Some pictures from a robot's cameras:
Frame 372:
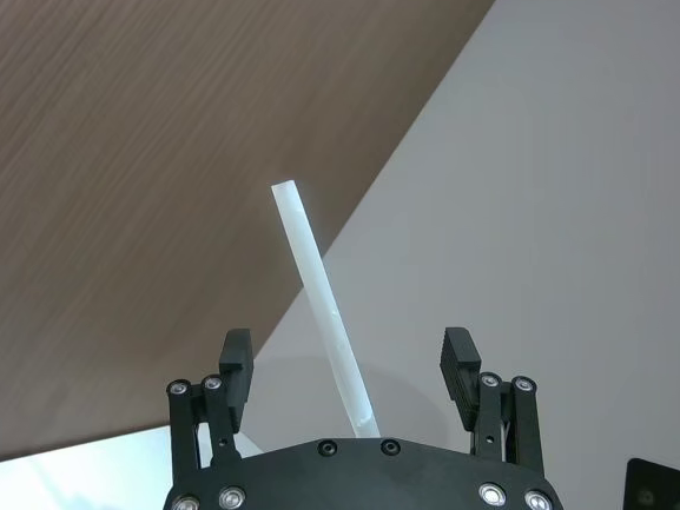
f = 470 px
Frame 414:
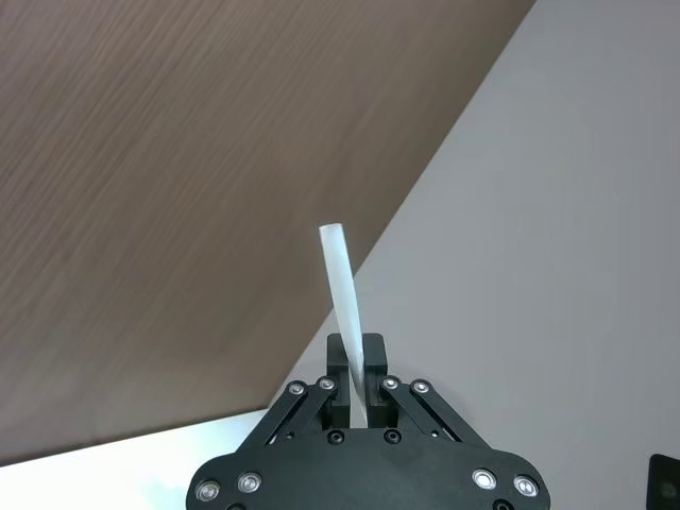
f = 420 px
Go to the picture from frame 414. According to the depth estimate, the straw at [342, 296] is 15.8 centimeters from the camera.
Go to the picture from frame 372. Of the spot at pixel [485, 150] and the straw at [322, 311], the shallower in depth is the straw at [322, 311].
